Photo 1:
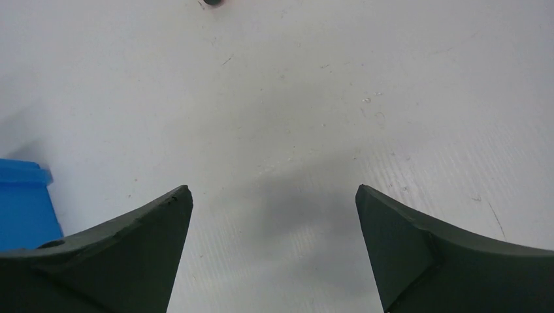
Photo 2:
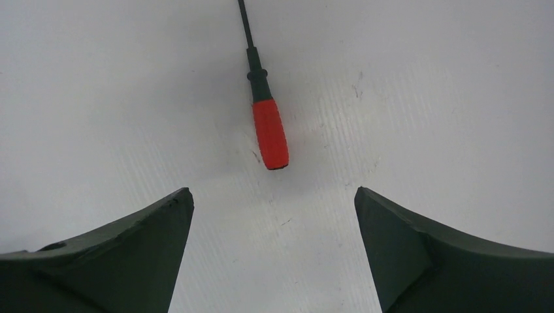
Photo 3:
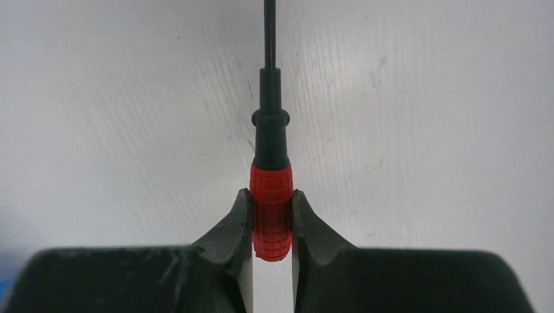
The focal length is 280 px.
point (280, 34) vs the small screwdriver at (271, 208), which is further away point (280, 34)
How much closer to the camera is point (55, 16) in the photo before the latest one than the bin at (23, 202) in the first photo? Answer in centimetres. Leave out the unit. 4.7
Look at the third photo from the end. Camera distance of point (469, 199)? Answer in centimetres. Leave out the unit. 20.4
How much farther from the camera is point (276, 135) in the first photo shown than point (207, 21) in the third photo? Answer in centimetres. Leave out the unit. 6.9
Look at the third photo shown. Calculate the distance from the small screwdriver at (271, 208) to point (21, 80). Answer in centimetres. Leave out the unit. 19.0
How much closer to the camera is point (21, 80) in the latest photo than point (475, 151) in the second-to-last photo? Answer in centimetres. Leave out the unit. 6.5
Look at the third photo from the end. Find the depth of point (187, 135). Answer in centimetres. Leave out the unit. 26.4
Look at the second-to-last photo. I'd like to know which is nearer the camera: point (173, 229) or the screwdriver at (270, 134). point (173, 229)
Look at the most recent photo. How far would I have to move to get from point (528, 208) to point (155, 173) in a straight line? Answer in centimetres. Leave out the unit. 33.3
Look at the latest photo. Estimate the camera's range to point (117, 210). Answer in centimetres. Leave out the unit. 23.3
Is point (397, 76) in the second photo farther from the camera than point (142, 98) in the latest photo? yes
